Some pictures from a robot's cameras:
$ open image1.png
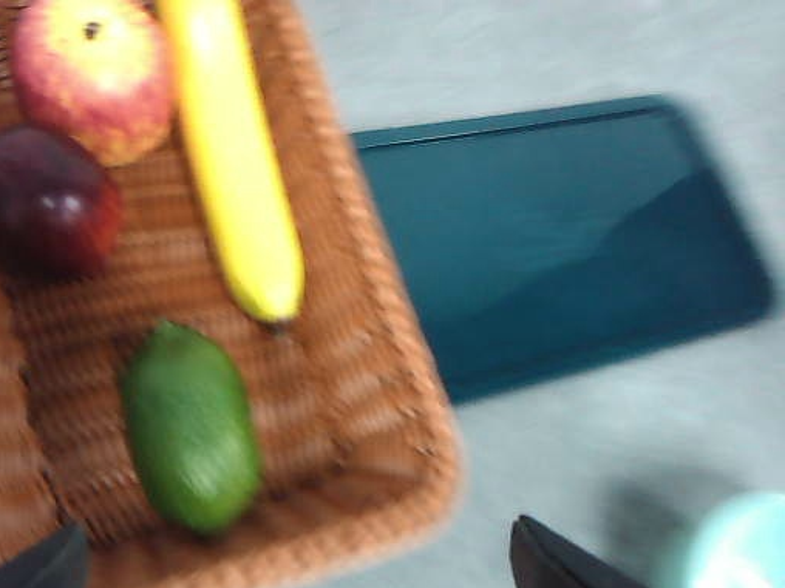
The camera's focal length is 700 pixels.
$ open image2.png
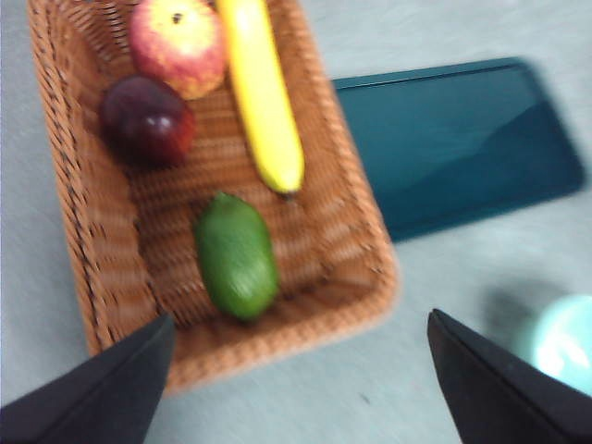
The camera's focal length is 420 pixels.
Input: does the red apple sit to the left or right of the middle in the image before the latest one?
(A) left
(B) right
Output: A
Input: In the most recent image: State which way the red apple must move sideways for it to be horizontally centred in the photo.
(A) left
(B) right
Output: B
